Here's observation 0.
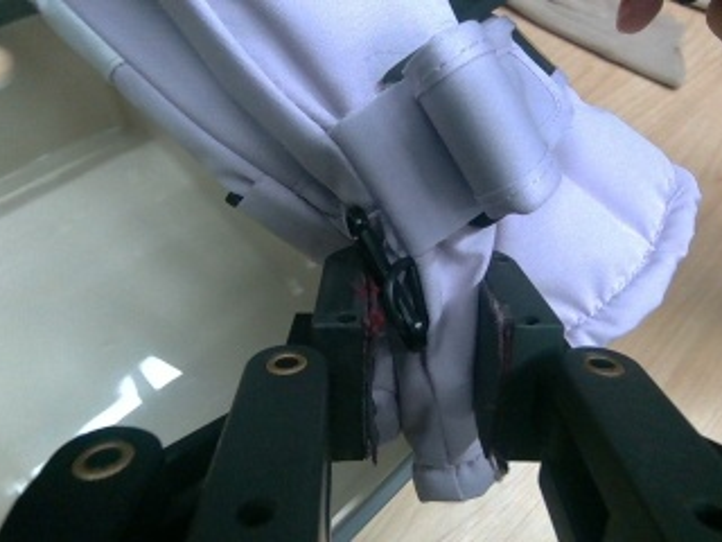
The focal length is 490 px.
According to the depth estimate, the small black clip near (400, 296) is 3.5 in from the camera.
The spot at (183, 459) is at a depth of 2.6 in.
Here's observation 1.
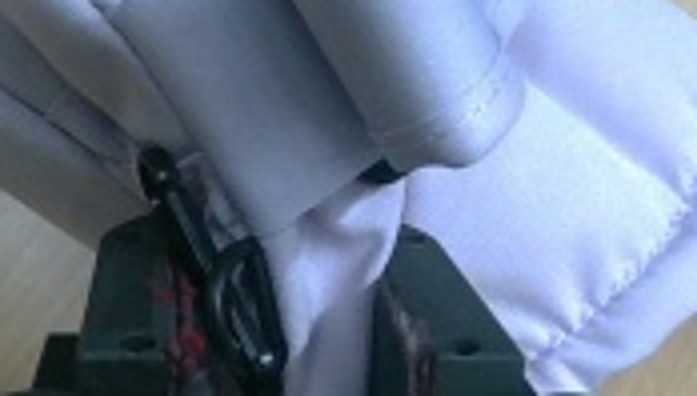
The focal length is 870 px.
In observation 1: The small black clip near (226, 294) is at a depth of 3.5 in.
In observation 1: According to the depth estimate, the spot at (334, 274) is 3.7 in from the camera.
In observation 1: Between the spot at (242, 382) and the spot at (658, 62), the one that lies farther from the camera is the spot at (658, 62).
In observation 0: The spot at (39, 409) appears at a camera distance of 8.9 in.
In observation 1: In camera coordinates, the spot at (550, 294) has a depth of 4.5 in.
